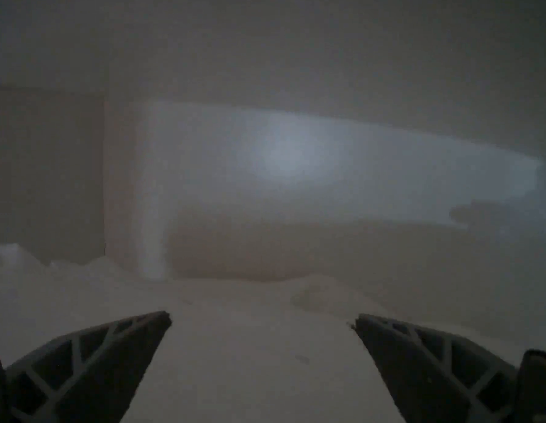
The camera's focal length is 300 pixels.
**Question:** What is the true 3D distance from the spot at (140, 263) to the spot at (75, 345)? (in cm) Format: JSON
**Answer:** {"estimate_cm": 59.6}

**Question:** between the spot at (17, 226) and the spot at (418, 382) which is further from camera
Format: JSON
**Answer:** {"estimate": "spot at (17, 226)"}

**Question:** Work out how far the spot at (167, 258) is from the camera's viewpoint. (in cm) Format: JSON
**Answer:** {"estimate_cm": 58.9}

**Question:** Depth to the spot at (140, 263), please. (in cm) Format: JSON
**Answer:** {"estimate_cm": 61.5}

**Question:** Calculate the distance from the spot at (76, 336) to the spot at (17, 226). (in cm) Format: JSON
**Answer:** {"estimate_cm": 50.0}

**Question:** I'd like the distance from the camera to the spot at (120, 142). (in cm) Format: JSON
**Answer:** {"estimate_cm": 56.4}

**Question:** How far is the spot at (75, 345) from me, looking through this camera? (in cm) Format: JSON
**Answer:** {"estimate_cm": 7.1}

